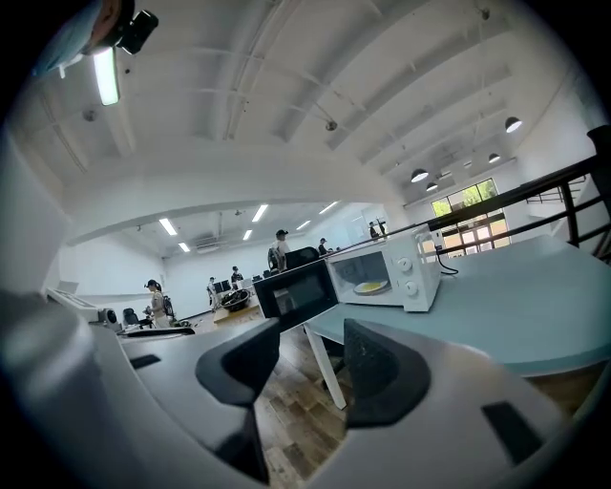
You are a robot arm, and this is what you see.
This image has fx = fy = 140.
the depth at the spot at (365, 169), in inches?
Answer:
It's roughly 170.6 inches from the lens.
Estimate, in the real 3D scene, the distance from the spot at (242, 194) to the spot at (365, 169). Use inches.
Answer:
The distance is about 162.6 inches.
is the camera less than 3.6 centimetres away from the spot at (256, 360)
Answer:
no
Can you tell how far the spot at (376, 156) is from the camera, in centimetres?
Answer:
Maybe 367.8 centimetres.
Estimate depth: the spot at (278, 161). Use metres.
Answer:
Somewhere near 2.628 metres.
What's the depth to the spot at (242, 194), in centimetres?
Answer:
Its depth is about 209.2 centimetres.
